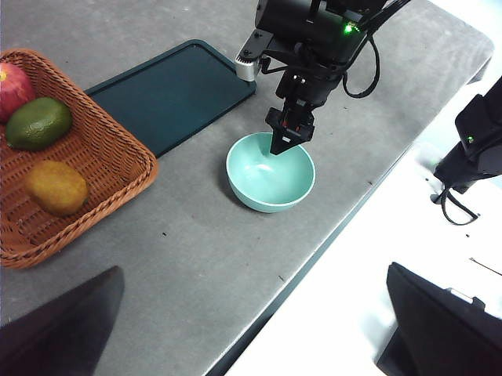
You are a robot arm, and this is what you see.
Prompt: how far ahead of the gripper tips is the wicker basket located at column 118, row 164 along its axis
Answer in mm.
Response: 339 millimetres.

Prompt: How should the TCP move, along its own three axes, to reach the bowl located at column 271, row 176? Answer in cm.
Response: Right: 1.9 centimetres, then down: 9.4 centimetres, then forward: 38.6 centimetres.

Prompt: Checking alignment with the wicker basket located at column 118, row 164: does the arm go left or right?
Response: Left.

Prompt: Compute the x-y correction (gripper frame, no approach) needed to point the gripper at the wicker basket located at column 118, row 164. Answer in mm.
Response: Left: 180 millimetres, then down: 62 millimetres.

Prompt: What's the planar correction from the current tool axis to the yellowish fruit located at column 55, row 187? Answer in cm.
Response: Left: 22.7 centimetres, then down: 6.9 centimetres.

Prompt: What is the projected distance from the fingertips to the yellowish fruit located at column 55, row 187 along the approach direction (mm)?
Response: 271 millimetres.

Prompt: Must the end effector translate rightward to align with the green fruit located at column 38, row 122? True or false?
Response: False.

